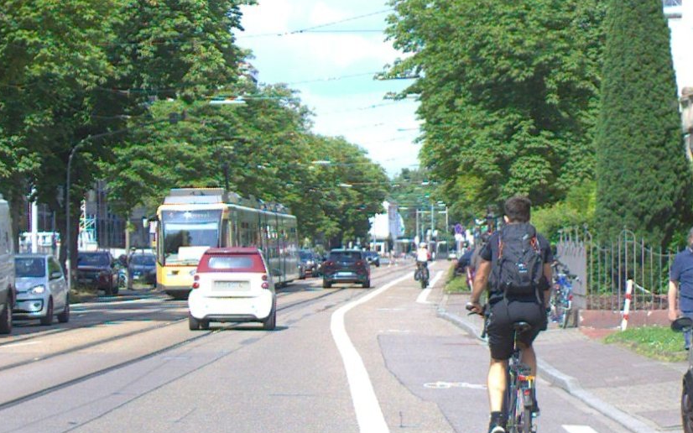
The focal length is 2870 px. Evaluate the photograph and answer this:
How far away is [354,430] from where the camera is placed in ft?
79.6

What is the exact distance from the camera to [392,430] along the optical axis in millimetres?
24076

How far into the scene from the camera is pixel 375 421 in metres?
25.2

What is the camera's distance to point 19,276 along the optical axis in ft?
168

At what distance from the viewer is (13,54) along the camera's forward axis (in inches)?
3016

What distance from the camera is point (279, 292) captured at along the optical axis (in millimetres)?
52594
